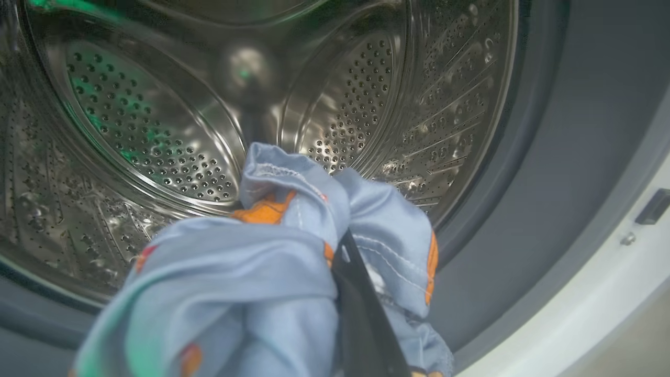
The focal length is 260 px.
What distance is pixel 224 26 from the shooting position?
28.8cm

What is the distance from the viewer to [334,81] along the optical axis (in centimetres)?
36.4

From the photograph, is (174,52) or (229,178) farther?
(229,178)

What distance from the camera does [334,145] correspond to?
1.335 feet

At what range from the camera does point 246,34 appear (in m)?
0.298

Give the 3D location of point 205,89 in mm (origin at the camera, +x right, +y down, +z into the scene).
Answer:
(-168, -147, 330)

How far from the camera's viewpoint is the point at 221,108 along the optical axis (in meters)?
0.344

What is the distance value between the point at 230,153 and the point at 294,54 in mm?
163

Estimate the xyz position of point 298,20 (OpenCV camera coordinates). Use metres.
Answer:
(-0.044, -0.216, 0.298)

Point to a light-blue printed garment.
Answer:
(251, 272)

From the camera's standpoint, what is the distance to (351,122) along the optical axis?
39.6 cm

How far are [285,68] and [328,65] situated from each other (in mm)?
60

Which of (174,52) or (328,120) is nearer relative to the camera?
(174,52)

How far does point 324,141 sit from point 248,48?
158mm

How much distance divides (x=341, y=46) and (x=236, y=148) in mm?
202

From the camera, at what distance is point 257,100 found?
1.125 ft

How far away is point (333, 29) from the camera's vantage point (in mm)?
319
